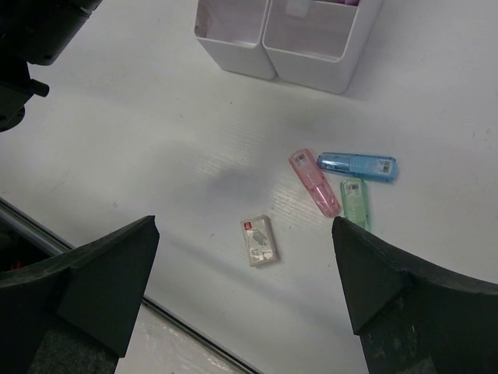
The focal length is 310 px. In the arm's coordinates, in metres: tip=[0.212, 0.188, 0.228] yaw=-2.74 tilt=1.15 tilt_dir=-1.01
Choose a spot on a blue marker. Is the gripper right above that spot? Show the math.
Blue marker: pixel (372, 167)
Spot straight below the gripper: (314, 246)
Error right in the picture ≈ 0.068 m
Error up in the picture ≈ 0.081 m
Picture right, in the arm's axes = (cos(yaw), sin(yaw)) = (cos(-2.74), sin(-2.74)) = (-0.920, -0.391)
Picture up, in the arm's axes = (-sin(yaw), cos(yaw)) = (0.391, -0.920)
Move = error right × picture right + error up × picture up = 0.068 × (-0.920, -0.391) + 0.081 × (0.391, -0.920) = (-0.031, -0.101) m
Target = tip + move = (0.212, 0.188) + (-0.031, -0.101) = (0.181, 0.087) m
Length of the move = √((-0.031)² + (-0.101)²) = 0.106 m
Lined up (within 0.02 m)? 0.106 ≥ 0.02, so no
